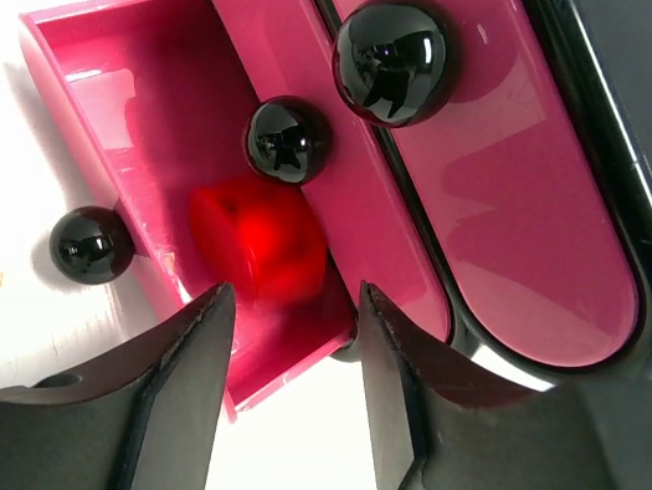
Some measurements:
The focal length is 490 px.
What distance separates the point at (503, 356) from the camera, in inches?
Approximately 5.7in.
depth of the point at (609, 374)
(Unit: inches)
Approximately 4.7in.
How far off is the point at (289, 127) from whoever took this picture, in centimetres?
Approximately 15.5cm.
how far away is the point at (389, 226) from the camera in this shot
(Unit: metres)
Approximately 0.161m.
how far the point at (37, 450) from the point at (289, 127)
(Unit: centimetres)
Approximately 12.2cm.
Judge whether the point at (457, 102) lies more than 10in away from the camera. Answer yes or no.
No.
